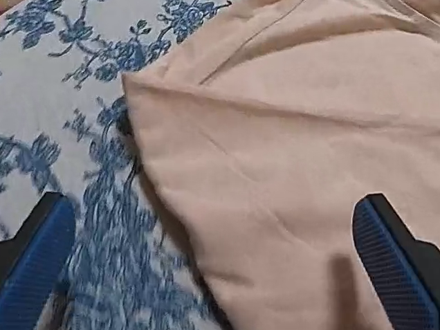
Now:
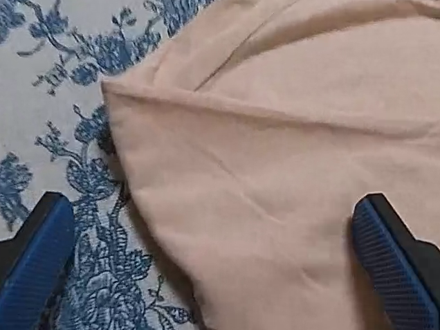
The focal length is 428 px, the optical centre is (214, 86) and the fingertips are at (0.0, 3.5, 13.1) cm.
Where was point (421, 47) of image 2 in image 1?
[392, 54]
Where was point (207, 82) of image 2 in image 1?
[209, 78]
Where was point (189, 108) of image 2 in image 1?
[193, 97]
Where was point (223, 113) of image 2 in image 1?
[221, 102]
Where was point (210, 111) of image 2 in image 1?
[211, 101]
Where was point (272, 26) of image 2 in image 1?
[264, 35]
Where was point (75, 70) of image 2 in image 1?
[98, 69]
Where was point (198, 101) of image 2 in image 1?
[201, 93]
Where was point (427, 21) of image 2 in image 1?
[399, 33]
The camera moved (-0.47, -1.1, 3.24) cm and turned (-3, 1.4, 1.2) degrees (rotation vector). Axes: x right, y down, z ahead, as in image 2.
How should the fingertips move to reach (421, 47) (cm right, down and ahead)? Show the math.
Match in image 1: (392, 54)
Lens distortion: too large to triangulate
Depth ≈ 16.3 cm
Right of the camera ≈ 8.6 cm
Down from the camera ≈ -1.7 cm
From the fingertips = (right, down, depth) − fingertips = (8.6, -1.7, 16.3) − (0.0, 3.5, 13.1) = (8.6, -5.2, 3.2) cm
Would closing now pinch that exact spot? no
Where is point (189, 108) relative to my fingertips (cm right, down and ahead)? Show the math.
Match in image 1: (193, 97)
Lens distortion: small
With the camera's turn undone = (193, 97) rotated by (3, -1.4, -1.2) degrees = (183, 75)
Shift in y = 75 − 108 = -33 px
Pixels from centre = 75 − 86 = -11 px
Depth = (focal length × move down − pixels from centre × move ahead) / shift = (428 × (-1.1) − (-11) × 3.24) / (-33) = (-470.8 − (-35.64)) / (-33) = -435.16 / (-33) = 13.2 cm
Right of the camera = (x − centre x) × depth / focal length = (189 − 214) × 13.2 / 428 = -0.8 cm
Down from the camera = (y − centre y) × depth / focal length = (108 − 86) × 13.2 / 428 = 0.7 cm
From the fingertips = (right, down, depth) − fingertips = (-0.8, 0.7, 13.2) − (0.0, 3.5, 13.1) = (-0.8, -2.8, 0.1) cm
Would closing now pinch that exact spot? no
